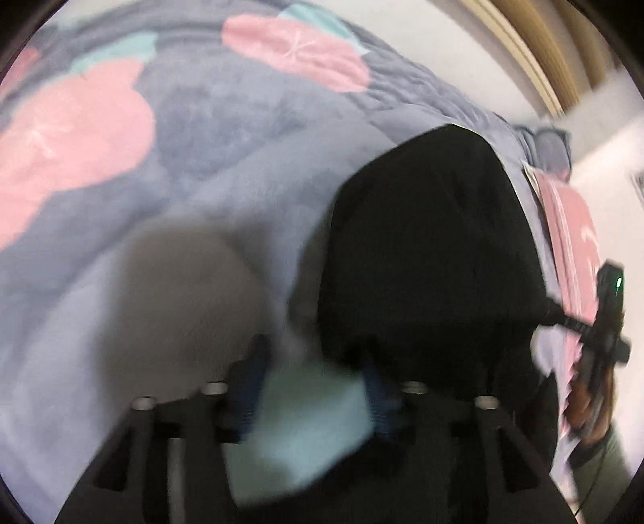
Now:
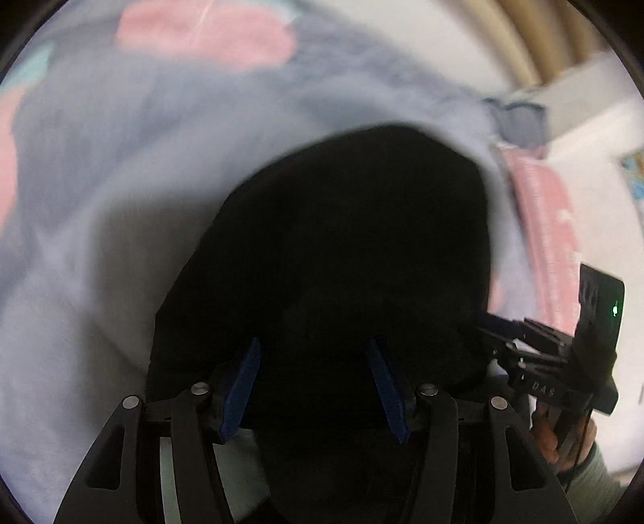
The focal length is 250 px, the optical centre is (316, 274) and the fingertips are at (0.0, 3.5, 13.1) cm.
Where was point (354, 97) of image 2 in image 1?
[417, 124]
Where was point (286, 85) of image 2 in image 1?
[367, 110]
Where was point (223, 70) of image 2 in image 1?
[319, 89]
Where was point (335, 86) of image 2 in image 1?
[402, 114]
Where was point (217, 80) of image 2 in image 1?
[315, 98]
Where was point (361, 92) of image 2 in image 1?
[421, 121]
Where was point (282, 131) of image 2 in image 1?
[370, 150]
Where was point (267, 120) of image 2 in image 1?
[357, 139]
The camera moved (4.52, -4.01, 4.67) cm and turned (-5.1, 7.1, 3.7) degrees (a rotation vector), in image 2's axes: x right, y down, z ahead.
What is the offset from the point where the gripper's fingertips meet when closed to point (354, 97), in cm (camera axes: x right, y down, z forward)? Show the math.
In image 1: (417, 124)
Lens distortion: too large to triangulate
Depth ~ 21.5 cm
Right of the camera ~ 4.1 cm
Down from the camera ~ -18.8 cm
From the fingertips = (right, down, depth) - fingertips = (4.1, -18.8, 21.5) - (0.0, 3.5, 13.1) = (4.1, -22.3, 8.4) cm
Would closing now pinch that exact spot? no
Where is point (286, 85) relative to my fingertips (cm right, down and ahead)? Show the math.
In image 1: (367, 110)
Lens distortion: too large to triangulate
Depth ~ 17.5 cm
Right of the camera ~ -2.7 cm
Down from the camera ~ -16.9 cm
From the fingertips = (right, down, depth) - fingertips = (-2.7, -16.9, 17.5) - (0.0, 3.5, 13.1) = (-2.7, -20.4, 4.4) cm
Would closing now pinch that exact spot? no
